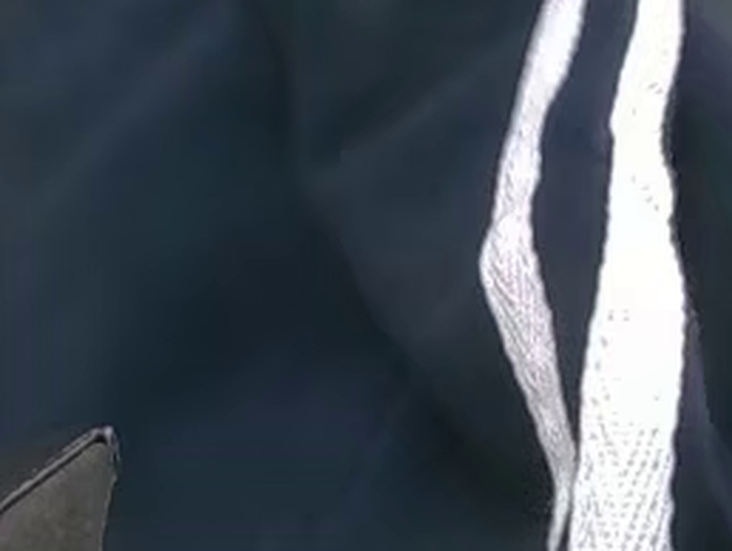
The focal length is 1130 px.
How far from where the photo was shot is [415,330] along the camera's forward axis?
0.137m

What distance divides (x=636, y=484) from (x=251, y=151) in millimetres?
83

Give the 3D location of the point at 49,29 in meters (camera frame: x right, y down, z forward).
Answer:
(-0.054, -0.042, 0.195)

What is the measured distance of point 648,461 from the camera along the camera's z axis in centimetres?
12.2

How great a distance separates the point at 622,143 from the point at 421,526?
0.054 meters

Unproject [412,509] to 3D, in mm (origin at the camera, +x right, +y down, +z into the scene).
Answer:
(6, 30, 140)

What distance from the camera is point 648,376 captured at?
12.6 cm

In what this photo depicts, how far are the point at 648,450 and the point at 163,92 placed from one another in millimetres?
99

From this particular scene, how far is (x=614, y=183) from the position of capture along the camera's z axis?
5.47 inches

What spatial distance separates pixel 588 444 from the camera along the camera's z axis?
0.124 metres

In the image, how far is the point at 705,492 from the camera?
12.2cm

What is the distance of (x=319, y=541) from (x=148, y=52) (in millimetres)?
90

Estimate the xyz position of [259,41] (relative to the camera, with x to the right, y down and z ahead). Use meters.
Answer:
(-0.017, -0.037, 0.184)

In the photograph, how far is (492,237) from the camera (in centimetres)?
13.6

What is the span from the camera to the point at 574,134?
14.4cm

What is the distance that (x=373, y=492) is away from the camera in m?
0.142
